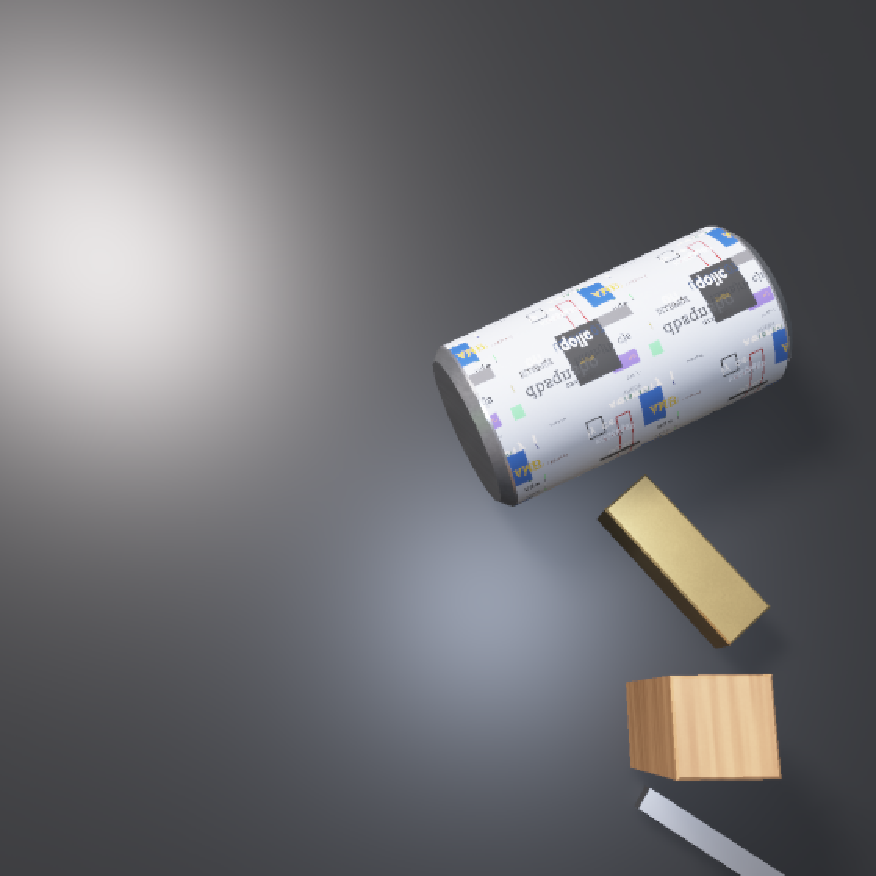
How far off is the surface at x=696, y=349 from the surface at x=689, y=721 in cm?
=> 12.9
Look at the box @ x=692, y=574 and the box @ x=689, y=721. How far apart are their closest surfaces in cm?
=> 1.3
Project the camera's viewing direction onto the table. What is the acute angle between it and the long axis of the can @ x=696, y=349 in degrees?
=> 64
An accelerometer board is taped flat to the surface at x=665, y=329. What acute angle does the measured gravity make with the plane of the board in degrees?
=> 83
